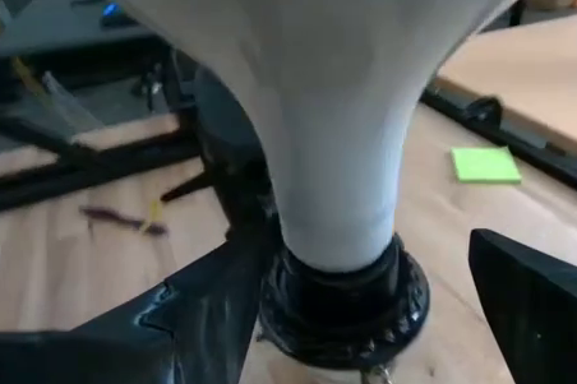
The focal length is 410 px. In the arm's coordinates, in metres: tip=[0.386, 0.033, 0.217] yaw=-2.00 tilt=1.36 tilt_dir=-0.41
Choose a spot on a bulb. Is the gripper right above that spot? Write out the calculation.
Bulb: pixel (239, 7)
Going straight down, the gripper lands at: (371, 245)
Offset right in the image ~ -0.022 m
Offset up in the image ~ -0.005 m, ignoring height (the point only appears above the landing spot because of the viewpoint)
Image right, in the arm's axes = (cos(yaw), sin(yaw)) = (cos(-2.00), sin(-2.00)) = (-0.416, -0.909)
Image up, in the arm's axes = (-sin(yaw), cos(yaw)) = (0.909, -0.416)
Move = offset right * image right + offset up * image up = -0.022 * (-0.416, -0.909) + (-0.005) * (0.909, -0.416) = (0.005, 0.022) m
Target = tip + move = (0.386, 0.033) + (0.005, 0.022) = (0.391, 0.055) m
Distance to move = sqrt(0.005**2 + 0.022**2) = 0.023 m
Lined up (within 0.02 m)? 0.023 >= 0.02, so no
